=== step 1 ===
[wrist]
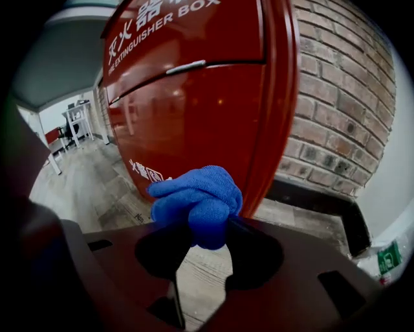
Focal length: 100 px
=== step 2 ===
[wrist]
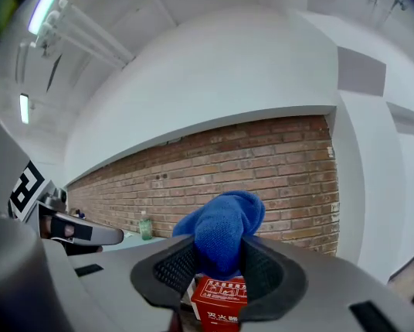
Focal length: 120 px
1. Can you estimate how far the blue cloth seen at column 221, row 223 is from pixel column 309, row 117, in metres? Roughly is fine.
0.80 m
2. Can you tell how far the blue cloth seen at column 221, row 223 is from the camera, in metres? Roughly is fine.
0.09 m
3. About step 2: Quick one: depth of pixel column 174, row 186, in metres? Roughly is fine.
0.77 m
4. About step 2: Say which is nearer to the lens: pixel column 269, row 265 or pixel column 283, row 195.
pixel column 269, row 265
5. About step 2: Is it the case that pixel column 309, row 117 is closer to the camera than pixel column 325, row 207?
no
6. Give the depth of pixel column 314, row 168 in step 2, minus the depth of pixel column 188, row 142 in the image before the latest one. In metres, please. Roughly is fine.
0.39 m
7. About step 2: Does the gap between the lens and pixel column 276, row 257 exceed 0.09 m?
no
